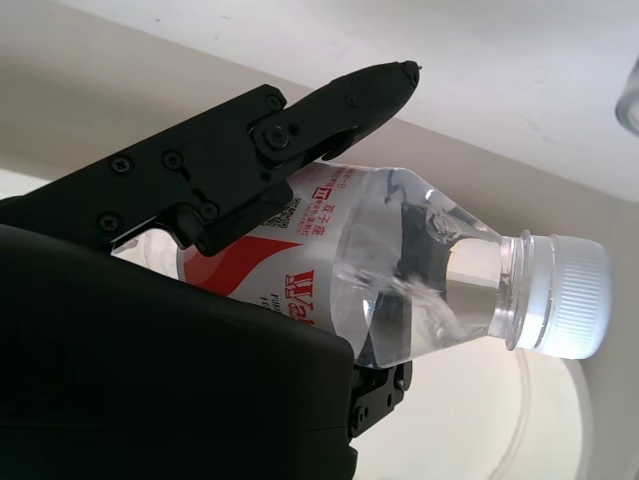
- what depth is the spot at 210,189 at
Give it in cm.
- 7.7 centimetres
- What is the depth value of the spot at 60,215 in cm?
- 6.5 centimetres
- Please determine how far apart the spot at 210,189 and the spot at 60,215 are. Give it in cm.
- 2.5 centimetres
